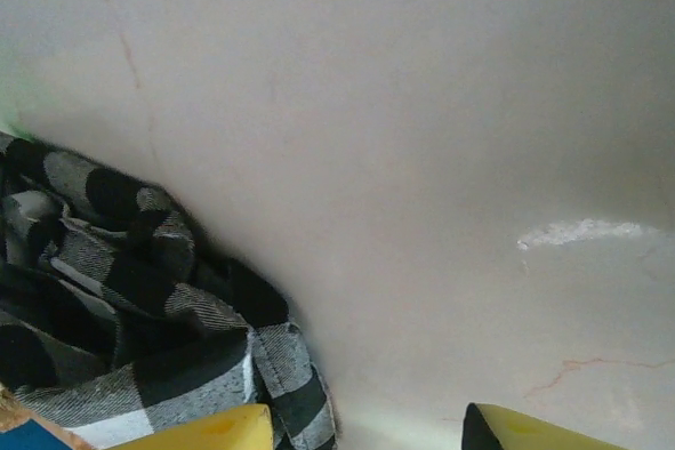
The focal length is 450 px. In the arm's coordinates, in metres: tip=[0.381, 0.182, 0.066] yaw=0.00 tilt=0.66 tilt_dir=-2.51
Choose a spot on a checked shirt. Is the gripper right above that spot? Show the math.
Checked shirt: at (137, 300)
Spot straight below the gripper: (469, 270)
Offset right in the image ≈ -0.108 m
Offset up in the image ≈ -0.041 m
Image right, in the arm's axes = (cos(yaw), sin(yaw)) = (cos(0.00), sin(0.00)) = (1.000, 0.000)
Image up, in the arm's axes = (-sin(yaw), cos(yaw)) = (0.000, 1.000)
Move = offset right × image right + offset up × image up = -0.108 × (1.000, 0.000) + (-0.041) × (0.000, 1.000) = (-0.108, -0.041) m
Goal = tip + move = (0.381, 0.182) + (-0.108, -0.041) = (0.273, 0.141) m
Distance to move = √((-0.108)² + (-0.041)²) = 0.116 m
Lined up (within 0.02 m)? 0.116 ≥ 0.02, so no
